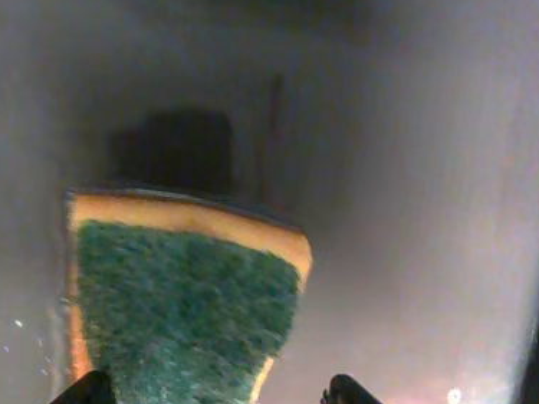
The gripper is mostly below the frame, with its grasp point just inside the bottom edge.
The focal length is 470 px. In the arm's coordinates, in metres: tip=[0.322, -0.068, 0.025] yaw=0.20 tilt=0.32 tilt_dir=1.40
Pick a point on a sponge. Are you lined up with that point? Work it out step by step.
Sponge: at (189, 269)
Going straight down, the gripper lands at: (214, 391)
Offset right in the image ≈ -0.006 m
Offset up in the image ≈ 0.027 m
Image right, in the arm's axes = (cos(yaw), sin(yaw)) = (cos(0.20), sin(0.20)) = (0.980, 0.199)
Image up, in the arm's axes = (-sin(yaw), cos(yaw)) = (-0.199, 0.980)
Move = offset right × image right + offset up × image up = -0.006 × (0.980, 0.199) + 0.027 × (-0.199, 0.980) = (-0.011, 0.025) m
Goal = tip + move = (0.322, -0.068) + (-0.011, 0.025) = (0.311, -0.043) m
Length of the move = √((-0.011)² + 0.025²) = 0.027 m
Lined up (within 0.02 m)? 0.027 ≥ 0.02, so no
